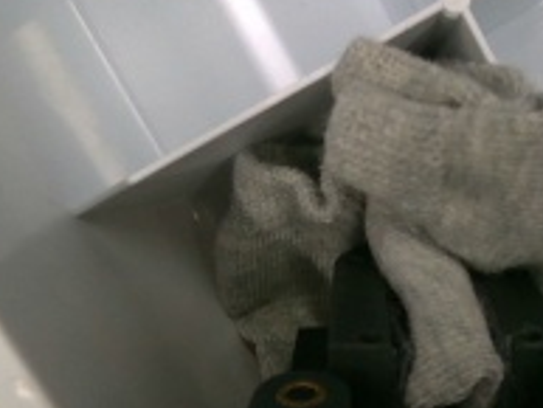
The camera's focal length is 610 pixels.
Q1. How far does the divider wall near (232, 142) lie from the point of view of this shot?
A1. The depth is 8.1 centimeters.

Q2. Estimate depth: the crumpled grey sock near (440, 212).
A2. Roughly 7.4 centimeters.

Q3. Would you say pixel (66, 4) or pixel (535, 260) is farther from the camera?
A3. Looks like pixel (66, 4).

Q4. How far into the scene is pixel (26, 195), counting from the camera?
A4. Around 7.9 centimeters.

